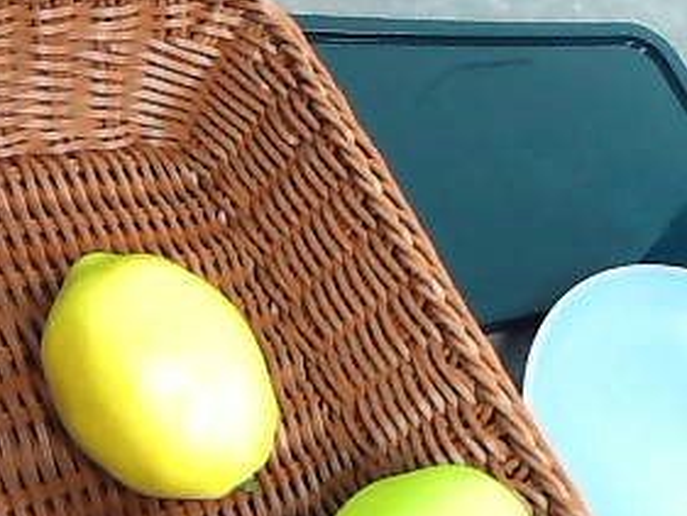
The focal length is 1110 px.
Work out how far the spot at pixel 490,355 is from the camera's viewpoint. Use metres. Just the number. 0.356
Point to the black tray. 543,147
